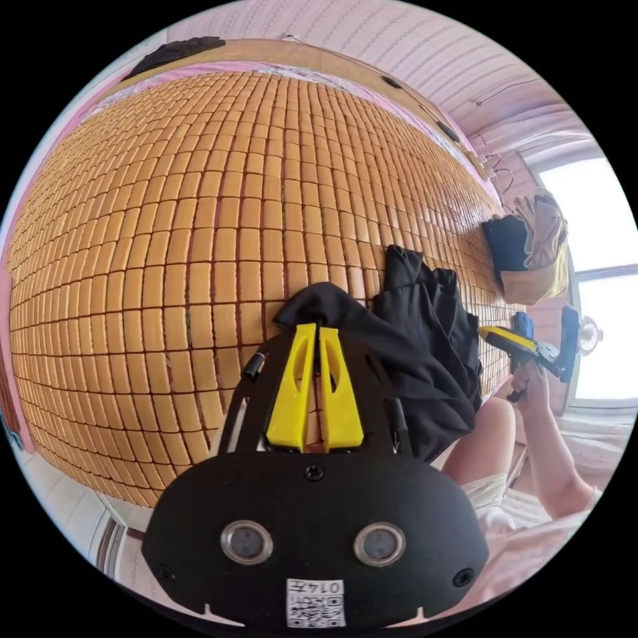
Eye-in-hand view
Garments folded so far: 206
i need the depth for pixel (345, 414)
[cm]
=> 7 cm
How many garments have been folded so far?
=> So far, 206 garments have been folded.
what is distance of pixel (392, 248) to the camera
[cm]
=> 23 cm
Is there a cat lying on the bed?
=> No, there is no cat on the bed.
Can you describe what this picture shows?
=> A fisheye view shows a black gripper with yellow jaws at a dark garment on a bed covered with a tan tiled mat, while a person at the right holds another yellow-jawed tool near a window.
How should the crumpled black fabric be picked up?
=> Pinch a loose fold or edge between the jaws and lift it slowly so it doesn't snag on the mat.
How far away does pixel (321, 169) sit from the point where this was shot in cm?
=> 20 cm
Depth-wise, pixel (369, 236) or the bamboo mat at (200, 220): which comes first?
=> The bamboo mat at (200, 220)
